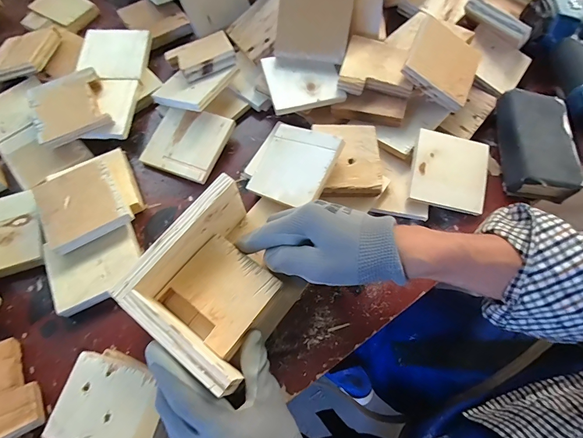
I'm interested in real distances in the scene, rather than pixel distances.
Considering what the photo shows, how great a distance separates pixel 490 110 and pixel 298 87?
256 mm

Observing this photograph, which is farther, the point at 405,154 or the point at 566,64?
the point at 566,64

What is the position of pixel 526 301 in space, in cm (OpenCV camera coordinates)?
(19.0, 6.6, 27.3)

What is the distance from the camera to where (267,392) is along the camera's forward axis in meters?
0.293

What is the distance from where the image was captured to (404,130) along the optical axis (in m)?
0.422

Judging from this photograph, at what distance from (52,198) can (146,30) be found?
278mm

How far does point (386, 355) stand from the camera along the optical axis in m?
0.481

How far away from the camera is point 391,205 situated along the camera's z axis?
1.320ft

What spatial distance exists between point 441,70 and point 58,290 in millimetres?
497

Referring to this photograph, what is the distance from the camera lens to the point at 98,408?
0.289 metres

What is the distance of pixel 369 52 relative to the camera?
43.0 centimetres

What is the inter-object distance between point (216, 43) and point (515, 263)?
0.431 m

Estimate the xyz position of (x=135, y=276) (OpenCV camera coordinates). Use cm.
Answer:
(-13.1, 4.8, 28.4)

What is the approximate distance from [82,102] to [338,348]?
16.47 inches

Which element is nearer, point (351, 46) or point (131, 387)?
point (131, 387)

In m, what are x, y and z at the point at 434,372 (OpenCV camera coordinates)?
(0.187, 0.201, 0.442)

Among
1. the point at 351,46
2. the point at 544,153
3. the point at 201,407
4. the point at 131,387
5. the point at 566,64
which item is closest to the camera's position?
the point at 201,407

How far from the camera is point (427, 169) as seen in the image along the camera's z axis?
0.398 metres

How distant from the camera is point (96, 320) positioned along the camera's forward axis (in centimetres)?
36.6

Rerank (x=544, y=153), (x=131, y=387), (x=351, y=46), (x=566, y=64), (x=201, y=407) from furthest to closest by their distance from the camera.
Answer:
(x=566, y=64), (x=351, y=46), (x=544, y=153), (x=131, y=387), (x=201, y=407)

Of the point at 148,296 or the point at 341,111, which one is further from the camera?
the point at 341,111

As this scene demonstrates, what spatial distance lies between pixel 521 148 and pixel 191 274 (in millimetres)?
395

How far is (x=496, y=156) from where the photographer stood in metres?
0.443
